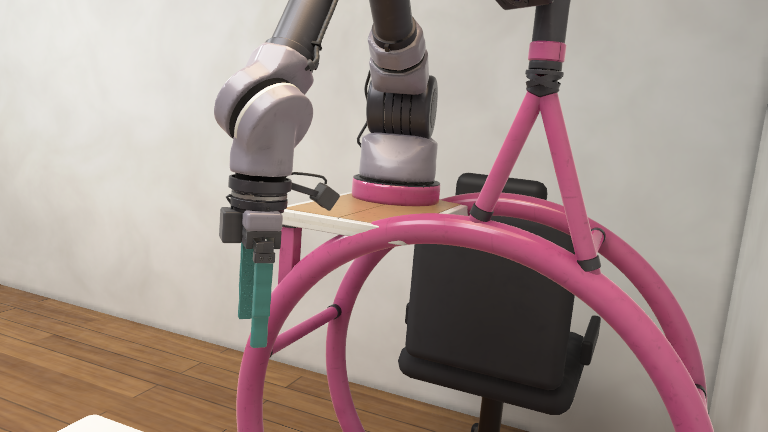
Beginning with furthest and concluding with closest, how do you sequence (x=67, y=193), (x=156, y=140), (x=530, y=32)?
(x=67, y=193)
(x=156, y=140)
(x=530, y=32)

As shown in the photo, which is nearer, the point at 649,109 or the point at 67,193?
the point at 649,109

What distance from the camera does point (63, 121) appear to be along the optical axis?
10.395 feet

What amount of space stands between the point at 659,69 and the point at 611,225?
1.778 feet

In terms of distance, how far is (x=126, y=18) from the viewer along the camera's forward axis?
291.3 cm

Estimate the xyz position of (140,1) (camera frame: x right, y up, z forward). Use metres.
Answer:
(-1.130, 0.996, 2.866)

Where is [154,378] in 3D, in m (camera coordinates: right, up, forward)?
(-0.950, -0.673, 2.556)

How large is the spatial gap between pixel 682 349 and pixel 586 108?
119.1cm

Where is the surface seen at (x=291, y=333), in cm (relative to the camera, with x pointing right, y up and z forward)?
(-18.5, -23.5, 123.5)

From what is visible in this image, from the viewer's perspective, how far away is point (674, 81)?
2.019 meters

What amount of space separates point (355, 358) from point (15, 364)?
1.418 meters

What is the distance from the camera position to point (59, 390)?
2394 millimetres

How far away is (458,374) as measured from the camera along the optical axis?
170.7 centimetres

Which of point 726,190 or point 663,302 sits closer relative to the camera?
point 663,302

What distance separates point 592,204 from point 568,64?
0.495 m

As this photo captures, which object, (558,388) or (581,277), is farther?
(558,388)

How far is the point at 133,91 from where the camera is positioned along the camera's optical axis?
2954 millimetres

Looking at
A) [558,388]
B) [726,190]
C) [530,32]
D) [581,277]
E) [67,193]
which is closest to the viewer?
[581,277]

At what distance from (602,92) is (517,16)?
40.4 cm

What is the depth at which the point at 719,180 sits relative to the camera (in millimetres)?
2004

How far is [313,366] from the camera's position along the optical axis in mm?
2740

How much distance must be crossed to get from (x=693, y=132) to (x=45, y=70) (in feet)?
9.912

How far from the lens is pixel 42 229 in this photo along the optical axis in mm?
3338
